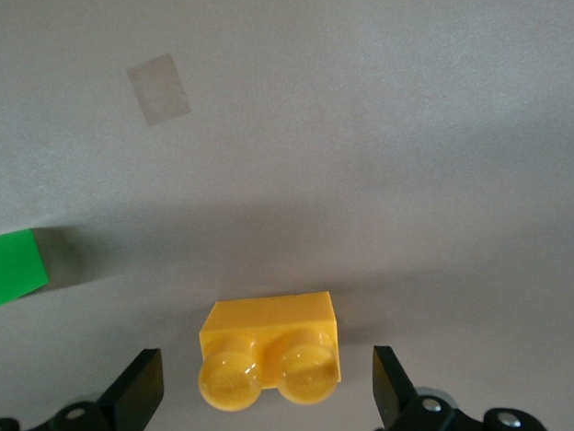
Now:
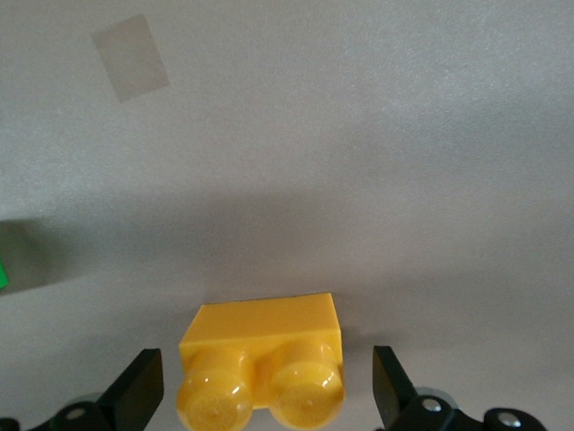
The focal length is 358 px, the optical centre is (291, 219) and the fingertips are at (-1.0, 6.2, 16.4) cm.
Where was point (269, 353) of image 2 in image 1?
[276, 340]
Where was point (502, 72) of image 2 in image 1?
[475, 101]
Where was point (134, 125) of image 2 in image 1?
[160, 146]
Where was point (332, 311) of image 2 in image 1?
[330, 306]
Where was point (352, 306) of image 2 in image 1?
[348, 302]
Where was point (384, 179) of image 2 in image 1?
[375, 192]
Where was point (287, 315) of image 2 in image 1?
[291, 309]
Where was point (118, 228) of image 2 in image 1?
[144, 234]
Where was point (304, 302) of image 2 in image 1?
[305, 299]
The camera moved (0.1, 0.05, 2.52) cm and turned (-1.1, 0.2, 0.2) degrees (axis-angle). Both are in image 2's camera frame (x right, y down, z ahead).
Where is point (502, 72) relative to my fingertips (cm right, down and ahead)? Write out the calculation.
In image 1: (475, 101)
Lens distortion: small
Corrected for the turn = (475, 101) rotated by (1.1, -0.2, -0.2) degrees = (474, 93)
Disparity in x = 474 - 502 = -28 px
Pixels from centre = 474 - 291 = 183 px
Depth = (focal length × move right - pixels from centre × move ahead) / disparity = (358 × 0.1 - 183 × 2.52) / (-28) = (35.8 - 461.16) / (-28) = -425.36 / (-28) = 15.2 cm
Right of the camera ≈ 9.1 cm
Down from the camera ≈ -6.3 cm
From the fingertips = (right, down, depth) - fingertips = (9.1, -6.3, 15.2) - (-1.0, 6.2, 16.4) = (10.1, -12.5, -1.2) cm
Between the fingers? no
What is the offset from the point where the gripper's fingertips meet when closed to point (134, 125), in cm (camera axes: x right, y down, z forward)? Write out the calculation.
In image 1: (160, 146)
Lens distortion: small
Corrected for the turn = (160, 146) rotated by (1.1, -0.2, -0.2) degrees = (158, 139)
Disparity in x = 158 - 134 = 24 px
Pixels from centre = 158 - 291 = -133 px
Depth = (focal length × move right - pixels from centre × move ahead) / disparity = (358 × 0.1 - (-133) × 2.52) / 24 = (35.8 - (-335.16)) / 24 = 370.96 / 24 = 15.5 cm
Right of the camera = (x - centre x) × depth / focal length = (134 - 291) × 15.5 / 358 = -6.8 cm
Down from the camera = (y - centre y) × depth / focal length = (125 - 219) × 15.5 / 358 = -4.1 cm
From the fingertips = (right, down, depth) - fingertips = (-6.8, -4.1, 15.5) - (-1.0, 6.2, 16.4) = (-5.8, -10.3, -0.9) cm
Between the fingers? no
